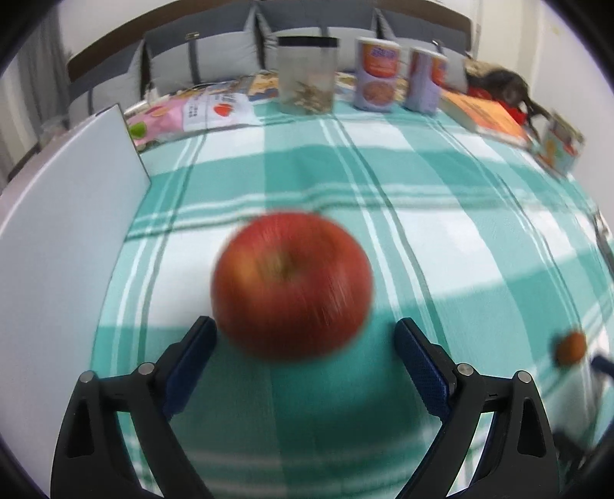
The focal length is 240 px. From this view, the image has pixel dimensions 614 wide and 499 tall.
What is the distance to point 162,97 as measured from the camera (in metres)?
0.72

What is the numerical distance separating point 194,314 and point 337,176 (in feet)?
0.50

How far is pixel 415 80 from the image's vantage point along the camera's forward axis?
0.27 meters

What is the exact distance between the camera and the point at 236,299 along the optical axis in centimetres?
7.7

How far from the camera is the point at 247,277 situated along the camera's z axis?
0.08 meters

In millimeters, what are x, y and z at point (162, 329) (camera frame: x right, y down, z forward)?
(-84, 44, 117)

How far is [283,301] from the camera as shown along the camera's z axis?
0.07 metres

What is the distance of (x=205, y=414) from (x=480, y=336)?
15.9 cm

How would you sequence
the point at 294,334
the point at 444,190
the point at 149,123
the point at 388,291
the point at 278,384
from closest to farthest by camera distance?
the point at 294,334 < the point at 278,384 < the point at 388,291 < the point at 444,190 < the point at 149,123

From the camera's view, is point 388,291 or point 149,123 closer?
point 388,291

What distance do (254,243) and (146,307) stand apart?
101 mm

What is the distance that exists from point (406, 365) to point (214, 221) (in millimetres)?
156

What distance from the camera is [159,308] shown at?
125 millimetres

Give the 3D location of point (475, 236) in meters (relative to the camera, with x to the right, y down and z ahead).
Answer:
(0.136, -0.014, 0.152)

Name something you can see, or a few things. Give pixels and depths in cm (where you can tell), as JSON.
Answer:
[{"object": "red apple", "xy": [291, 284], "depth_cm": 7.6}, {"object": "white board", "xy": [65, 245]}]

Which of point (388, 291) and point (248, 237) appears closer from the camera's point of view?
point (248, 237)

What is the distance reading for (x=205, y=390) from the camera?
0.321 feet

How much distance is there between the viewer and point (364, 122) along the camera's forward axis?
0.27 metres
